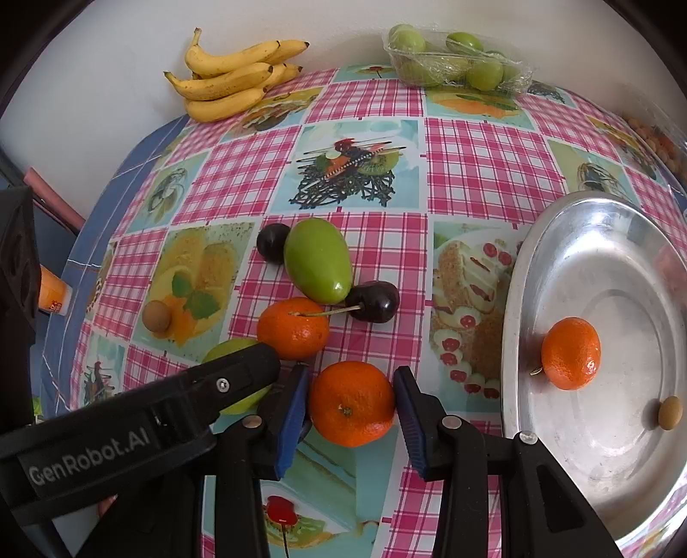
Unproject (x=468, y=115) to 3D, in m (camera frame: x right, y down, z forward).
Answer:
(0.118, -0.184, 0.191)

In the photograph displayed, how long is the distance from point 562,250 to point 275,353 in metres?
0.178

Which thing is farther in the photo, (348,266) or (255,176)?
(255,176)

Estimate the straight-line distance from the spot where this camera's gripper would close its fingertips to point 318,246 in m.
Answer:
0.067

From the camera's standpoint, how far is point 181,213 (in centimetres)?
22.4

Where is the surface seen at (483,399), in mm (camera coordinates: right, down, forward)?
(70, 50, 118)

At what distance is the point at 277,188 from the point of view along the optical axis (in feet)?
0.659

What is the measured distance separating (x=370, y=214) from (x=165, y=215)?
9.15 inches

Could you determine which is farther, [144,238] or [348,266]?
[144,238]

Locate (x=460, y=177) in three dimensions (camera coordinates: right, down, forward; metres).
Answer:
(0.084, -0.093, 0.168)

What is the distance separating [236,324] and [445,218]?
15.4 centimetres

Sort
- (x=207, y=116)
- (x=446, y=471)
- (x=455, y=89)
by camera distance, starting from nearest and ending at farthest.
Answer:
(x=446, y=471), (x=455, y=89), (x=207, y=116)

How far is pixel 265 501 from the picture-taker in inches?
4.65

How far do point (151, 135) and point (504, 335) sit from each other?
2.467 feet

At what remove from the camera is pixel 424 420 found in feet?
0.261

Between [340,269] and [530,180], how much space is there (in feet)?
0.558

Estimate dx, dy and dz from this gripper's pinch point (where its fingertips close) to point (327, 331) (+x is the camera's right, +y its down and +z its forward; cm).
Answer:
(-1.2, -2.2, 0.7)

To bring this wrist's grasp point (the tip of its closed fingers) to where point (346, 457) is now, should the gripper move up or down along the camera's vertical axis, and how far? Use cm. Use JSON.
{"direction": "down", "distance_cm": 4.5}

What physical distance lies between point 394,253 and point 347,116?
0.173 meters

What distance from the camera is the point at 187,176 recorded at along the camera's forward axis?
0.251 meters

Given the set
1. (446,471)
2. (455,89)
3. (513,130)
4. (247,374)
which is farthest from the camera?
(455,89)

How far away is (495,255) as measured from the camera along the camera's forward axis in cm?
14.3

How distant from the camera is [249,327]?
0.161 m

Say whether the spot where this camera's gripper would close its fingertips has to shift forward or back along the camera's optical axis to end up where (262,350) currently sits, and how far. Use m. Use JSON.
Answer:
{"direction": "back", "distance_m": 0.018}

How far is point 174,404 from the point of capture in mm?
43

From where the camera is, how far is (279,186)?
0.201m

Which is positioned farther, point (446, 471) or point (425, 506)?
point (425, 506)
